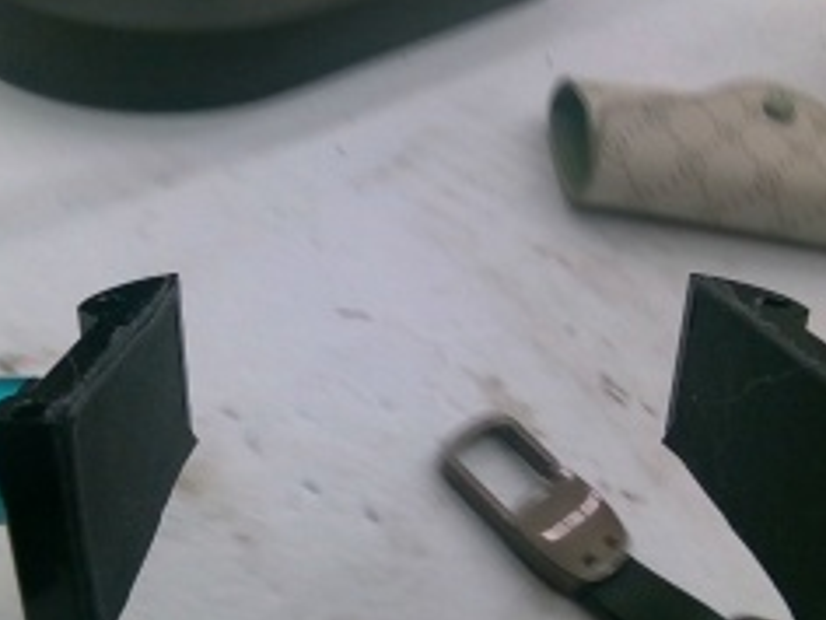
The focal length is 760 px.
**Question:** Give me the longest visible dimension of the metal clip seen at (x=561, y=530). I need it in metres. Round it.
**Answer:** Approximately 0.04 m.

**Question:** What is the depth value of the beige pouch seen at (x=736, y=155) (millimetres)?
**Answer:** It's 228 mm away.

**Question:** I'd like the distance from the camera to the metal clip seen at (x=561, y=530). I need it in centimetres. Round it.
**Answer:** Looks like 16 cm.

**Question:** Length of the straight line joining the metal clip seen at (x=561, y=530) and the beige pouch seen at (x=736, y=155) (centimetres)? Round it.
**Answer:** Somewhere around 14 cm.

